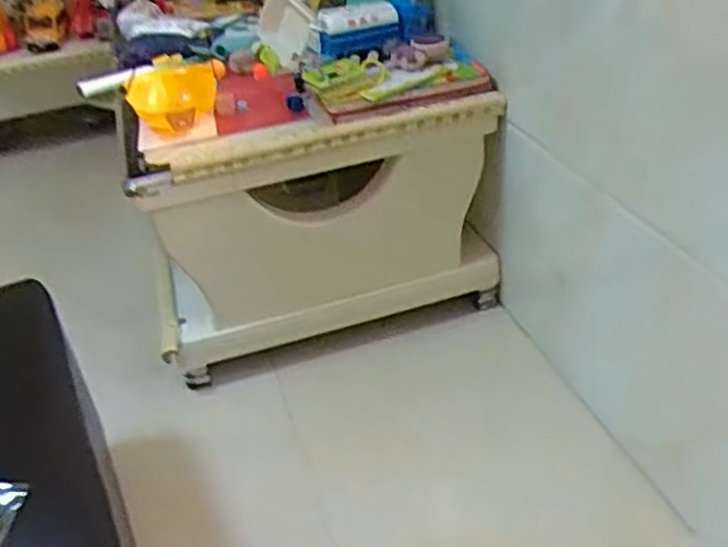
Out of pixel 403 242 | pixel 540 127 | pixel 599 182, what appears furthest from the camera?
pixel 403 242

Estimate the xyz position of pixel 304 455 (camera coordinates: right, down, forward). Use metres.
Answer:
(-0.103, 0.315, 1.290)

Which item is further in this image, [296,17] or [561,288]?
[296,17]

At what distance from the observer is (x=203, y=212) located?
1.248 metres

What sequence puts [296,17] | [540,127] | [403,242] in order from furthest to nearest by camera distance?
1. [296,17]
2. [403,242]
3. [540,127]

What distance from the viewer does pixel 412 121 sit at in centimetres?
122.5

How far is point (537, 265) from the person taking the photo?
1.289m

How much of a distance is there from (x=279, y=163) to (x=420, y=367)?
50.8 cm

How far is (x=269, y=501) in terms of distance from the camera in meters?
1.311

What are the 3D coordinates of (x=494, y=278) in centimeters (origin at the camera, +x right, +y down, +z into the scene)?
(25.6, 1.0, 146.3)

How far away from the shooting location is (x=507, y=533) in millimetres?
1363

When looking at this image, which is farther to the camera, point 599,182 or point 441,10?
point 441,10

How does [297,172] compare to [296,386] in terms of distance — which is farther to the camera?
[296,386]

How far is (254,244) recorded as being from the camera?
1.327 meters

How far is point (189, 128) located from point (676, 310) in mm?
818

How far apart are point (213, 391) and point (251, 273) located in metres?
0.229

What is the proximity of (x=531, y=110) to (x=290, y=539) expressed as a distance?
2.702 feet

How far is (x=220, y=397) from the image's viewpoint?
1.373 metres

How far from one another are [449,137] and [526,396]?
52.4 cm

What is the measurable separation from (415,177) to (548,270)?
0.912ft

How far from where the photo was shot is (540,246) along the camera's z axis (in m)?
1.263

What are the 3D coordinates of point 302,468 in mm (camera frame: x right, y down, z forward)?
(-105, 336, 1281)

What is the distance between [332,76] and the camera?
1234 mm
